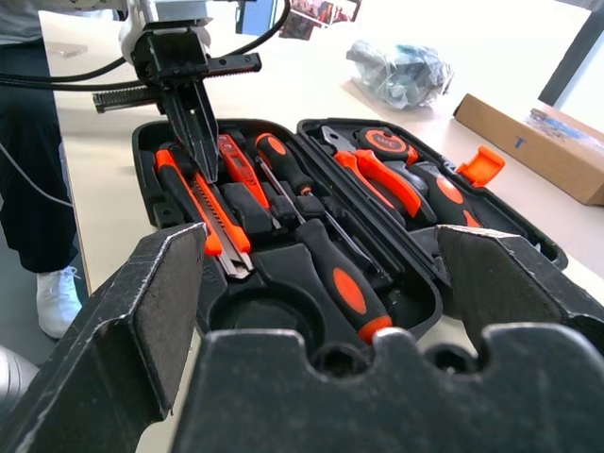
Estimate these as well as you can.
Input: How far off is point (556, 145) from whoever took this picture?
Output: 0.48 m.
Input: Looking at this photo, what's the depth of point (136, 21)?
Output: 0.25 m.
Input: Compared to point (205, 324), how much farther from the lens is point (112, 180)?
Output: 0.11 m.
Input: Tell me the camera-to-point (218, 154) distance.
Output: 0.28 m.
